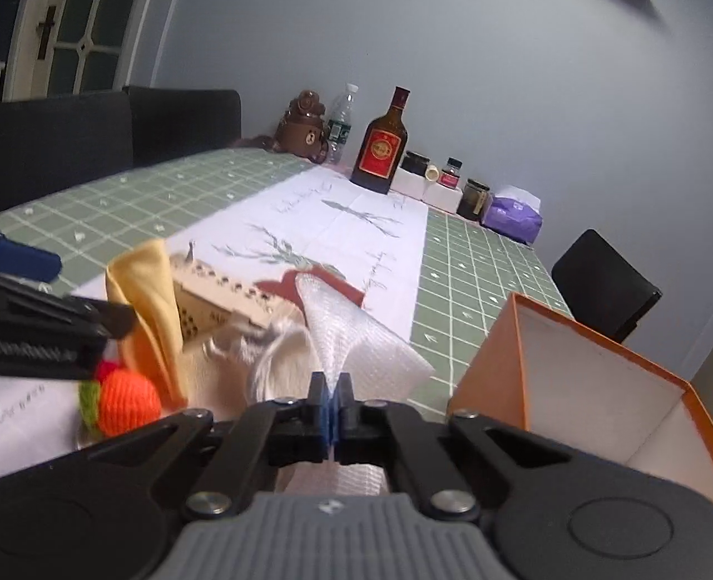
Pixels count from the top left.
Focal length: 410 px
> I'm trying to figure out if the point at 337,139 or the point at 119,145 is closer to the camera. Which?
The point at 119,145
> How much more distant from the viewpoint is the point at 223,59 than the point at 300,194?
About 30.5 cm
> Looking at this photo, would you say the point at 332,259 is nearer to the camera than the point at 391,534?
No
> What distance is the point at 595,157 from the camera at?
About 98.6 cm
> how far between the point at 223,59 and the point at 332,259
About 89.4 cm
